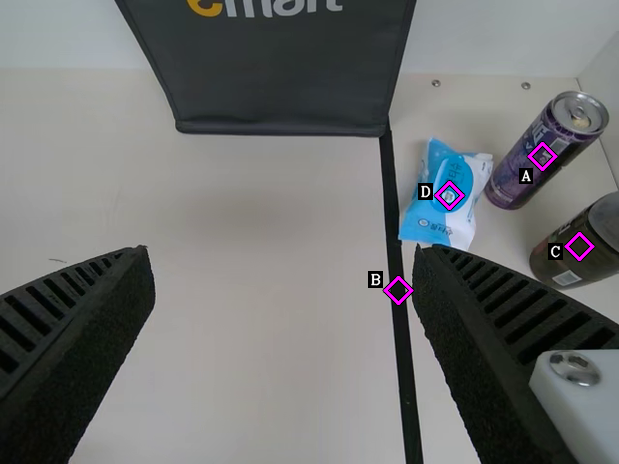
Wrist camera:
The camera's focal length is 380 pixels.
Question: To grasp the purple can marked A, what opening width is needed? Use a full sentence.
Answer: The width across the purple can marked A works out to 5.5 centimeters.

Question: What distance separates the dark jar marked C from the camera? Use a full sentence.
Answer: The distance from the camera to the dark jar marked C is 37.9 centimeters.

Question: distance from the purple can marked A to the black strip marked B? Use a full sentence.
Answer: From the purple can marked A to the black strip marked B it is 21.5 centimeters.

